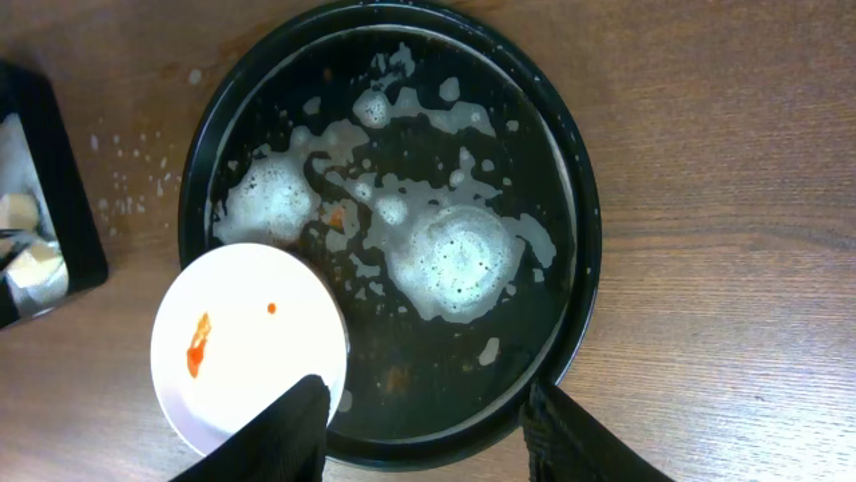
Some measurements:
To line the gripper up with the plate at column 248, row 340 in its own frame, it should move 16.0 cm to the left and 17.2 cm down.
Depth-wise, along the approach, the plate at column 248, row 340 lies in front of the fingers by 24.3 cm.
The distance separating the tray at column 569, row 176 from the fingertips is 23.3 cm.
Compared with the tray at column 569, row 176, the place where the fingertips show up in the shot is lower.
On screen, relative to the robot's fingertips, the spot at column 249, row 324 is higher.
